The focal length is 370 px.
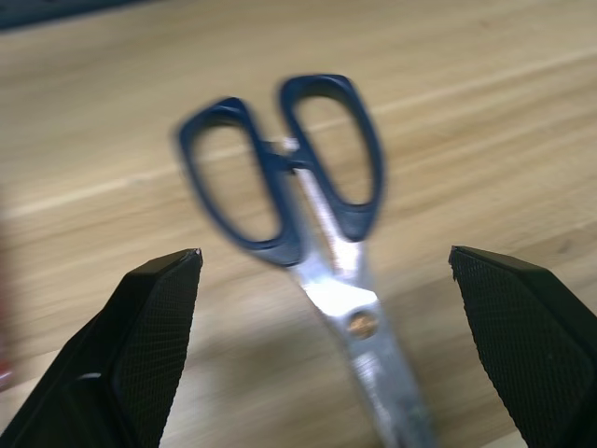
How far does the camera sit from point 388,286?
15.0 centimetres

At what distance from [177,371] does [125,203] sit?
0.093m

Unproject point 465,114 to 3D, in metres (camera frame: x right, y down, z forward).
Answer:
(0.083, -0.056, 0.181)

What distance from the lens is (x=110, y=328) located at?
64 millimetres

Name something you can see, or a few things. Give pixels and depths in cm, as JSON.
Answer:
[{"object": "scissors", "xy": [280, 177], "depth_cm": 15.4}]

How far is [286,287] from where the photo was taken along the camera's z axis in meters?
0.147

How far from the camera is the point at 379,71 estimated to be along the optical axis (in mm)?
186

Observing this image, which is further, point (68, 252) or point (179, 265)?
point (68, 252)

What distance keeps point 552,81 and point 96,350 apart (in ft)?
0.771

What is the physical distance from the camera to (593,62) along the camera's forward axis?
198 millimetres

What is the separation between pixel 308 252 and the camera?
5.78 inches

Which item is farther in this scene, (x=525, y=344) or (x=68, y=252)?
(x=68, y=252)

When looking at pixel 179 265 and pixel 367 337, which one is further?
pixel 367 337

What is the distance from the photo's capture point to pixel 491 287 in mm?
85

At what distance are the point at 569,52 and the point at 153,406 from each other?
0.839ft

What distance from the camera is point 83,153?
0.161 m

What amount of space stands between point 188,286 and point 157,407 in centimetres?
3.1

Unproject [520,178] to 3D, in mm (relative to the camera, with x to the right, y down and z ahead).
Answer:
(104, -22, 171)
